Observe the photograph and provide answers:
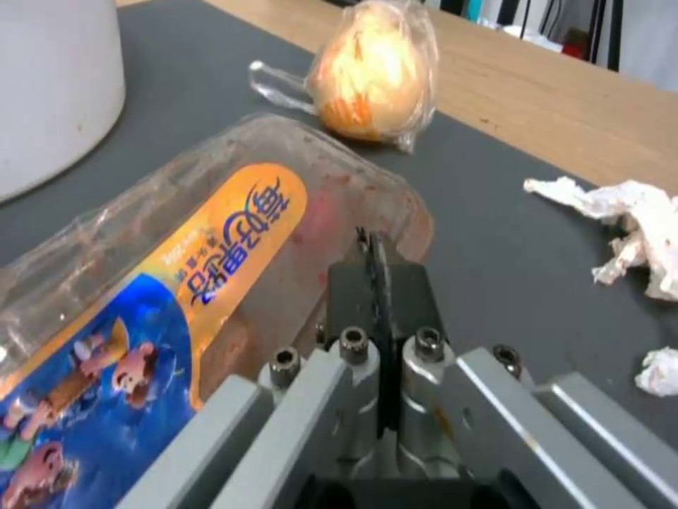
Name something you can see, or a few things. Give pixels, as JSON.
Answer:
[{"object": "clear clamshell tray", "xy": [176, 284]}]

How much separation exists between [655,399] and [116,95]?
328mm

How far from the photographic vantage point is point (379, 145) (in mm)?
251

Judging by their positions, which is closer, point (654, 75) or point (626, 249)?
point (626, 249)

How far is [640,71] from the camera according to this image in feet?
6.784

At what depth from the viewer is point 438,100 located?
309mm

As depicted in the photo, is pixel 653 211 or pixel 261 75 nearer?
pixel 653 211

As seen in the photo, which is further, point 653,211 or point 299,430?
point 653,211

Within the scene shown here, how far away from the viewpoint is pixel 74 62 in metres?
0.185

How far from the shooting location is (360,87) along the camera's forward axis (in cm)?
21.7

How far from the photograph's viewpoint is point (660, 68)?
202.5 centimetres

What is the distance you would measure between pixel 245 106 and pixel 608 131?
31.5 cm

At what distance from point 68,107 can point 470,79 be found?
1.080ft

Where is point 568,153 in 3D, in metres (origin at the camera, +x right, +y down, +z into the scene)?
(0.184, -0.060, 0.274)

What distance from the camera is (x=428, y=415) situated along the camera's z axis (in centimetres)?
9.0

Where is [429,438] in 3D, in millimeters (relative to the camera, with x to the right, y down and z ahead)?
(24, 37, 92)

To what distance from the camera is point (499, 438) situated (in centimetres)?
6.7

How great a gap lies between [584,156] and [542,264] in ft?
0.418
